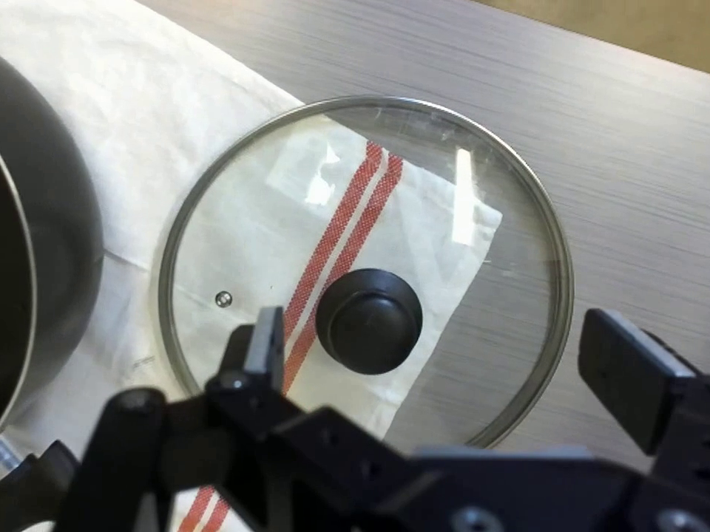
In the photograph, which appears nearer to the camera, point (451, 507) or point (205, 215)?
point (451, 507)

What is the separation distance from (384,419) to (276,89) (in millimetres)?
217

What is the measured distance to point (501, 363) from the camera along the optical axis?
34.8 centimetres

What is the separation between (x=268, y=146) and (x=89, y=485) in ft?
0.83

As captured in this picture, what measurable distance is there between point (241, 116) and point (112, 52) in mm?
79

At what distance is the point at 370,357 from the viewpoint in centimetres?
28.5

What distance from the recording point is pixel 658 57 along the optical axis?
0.32m

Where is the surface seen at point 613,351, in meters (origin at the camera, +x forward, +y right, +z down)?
(0.146, 0.068, 0.023)

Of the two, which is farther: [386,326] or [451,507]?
[386,326]

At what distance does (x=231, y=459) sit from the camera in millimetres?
112

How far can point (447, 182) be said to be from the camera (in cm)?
32.0

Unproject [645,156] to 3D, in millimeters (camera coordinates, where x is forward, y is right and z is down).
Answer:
(321, 166, -63)

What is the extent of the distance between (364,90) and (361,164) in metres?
0.04

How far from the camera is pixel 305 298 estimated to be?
1.099 ft

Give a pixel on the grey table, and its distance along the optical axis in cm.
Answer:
(667, 193), 32.6 cm

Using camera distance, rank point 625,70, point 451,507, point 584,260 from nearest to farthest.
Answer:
1. point 451,507
2. point 625,70
3. point 584,260

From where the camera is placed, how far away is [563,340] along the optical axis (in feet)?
1.11

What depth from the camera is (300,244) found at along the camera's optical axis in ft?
1.07
